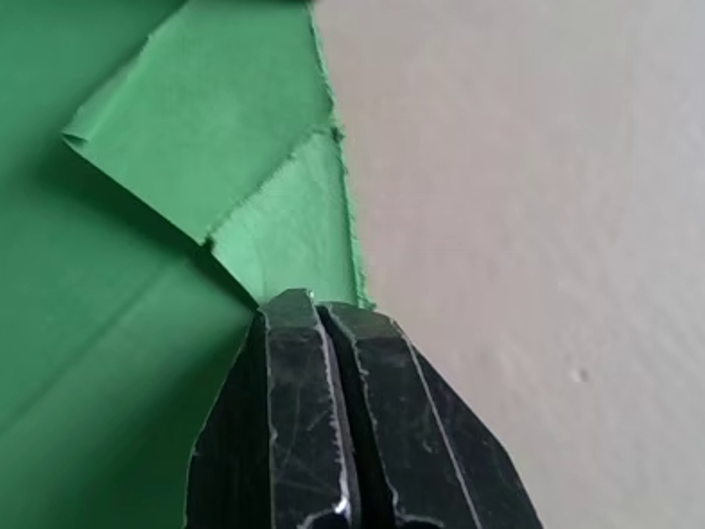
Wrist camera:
Looking at this photo, what's the depth of point (122, 332)?
(a) 102 millimetres
(b) 40 millimetres
(c) 64 millimetres
(d) 25 millimetres
-> a
Can you estimate how far point (643, 524) is from point (87, 133)?
(a) 203 millimetres
(b) 49 millimetres
(c) 100 millimetres
(d) 24 millimetres
-> c
Tell me the distance from the viewpoint to point (643, 524).
(a) 209 millimetres
(b) 101 millimetres
-> b
What is the depth value of point (208, 373)?
(a) 30 millimetres
(b) 55 millimetres
(c) 102 millimetres
-> c
What is the distance between the camera and point (115, 415)?
(a) 153 millimetres
(b) 64 millimetres
(c) 99 millimetres
-> c
